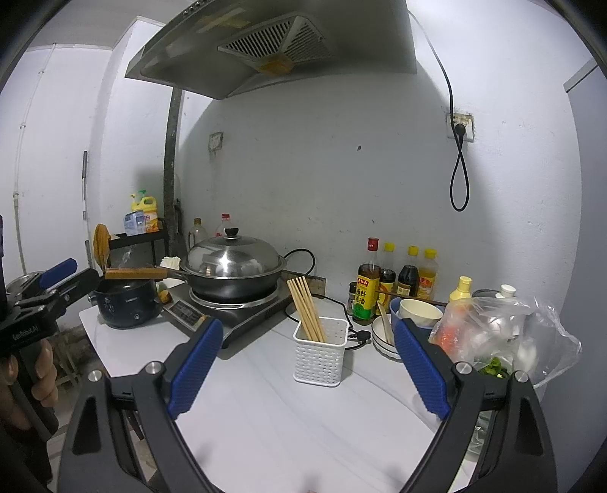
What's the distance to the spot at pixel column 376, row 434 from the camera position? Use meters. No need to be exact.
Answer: Close to 0.30 meters.
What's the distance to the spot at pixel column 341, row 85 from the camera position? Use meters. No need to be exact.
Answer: Close to 0.66 meters.
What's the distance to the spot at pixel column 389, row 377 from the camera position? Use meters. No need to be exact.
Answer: Close to 0.45 meters.
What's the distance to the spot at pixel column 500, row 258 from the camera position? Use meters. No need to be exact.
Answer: Close to 0.54 meters.
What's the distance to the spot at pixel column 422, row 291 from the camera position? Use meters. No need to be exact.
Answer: Close to 0.64 meters.
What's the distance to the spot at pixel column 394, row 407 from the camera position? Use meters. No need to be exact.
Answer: Close to 0.36 meters.
